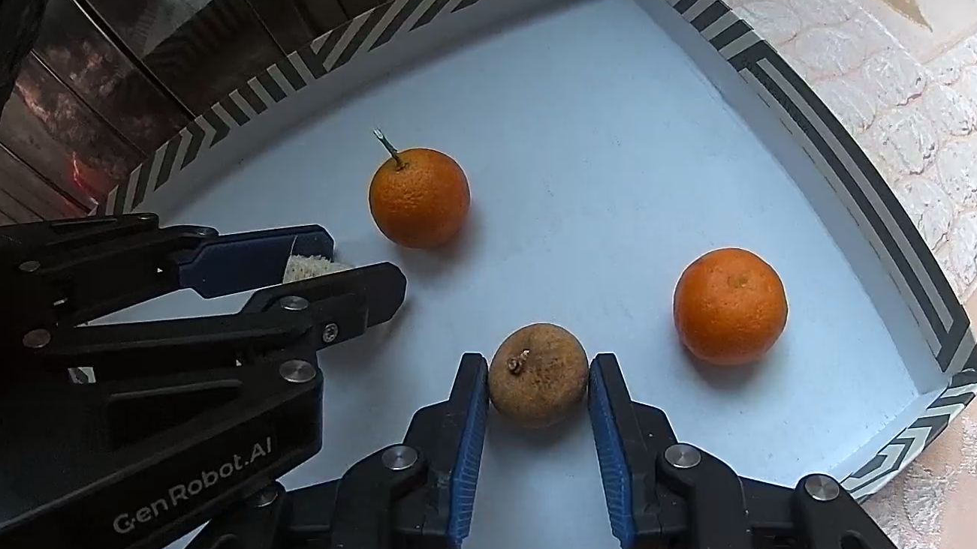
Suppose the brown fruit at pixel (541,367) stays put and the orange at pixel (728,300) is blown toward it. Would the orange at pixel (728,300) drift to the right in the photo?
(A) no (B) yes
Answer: (A) no
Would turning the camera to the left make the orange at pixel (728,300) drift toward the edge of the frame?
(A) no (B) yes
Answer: (B) yes
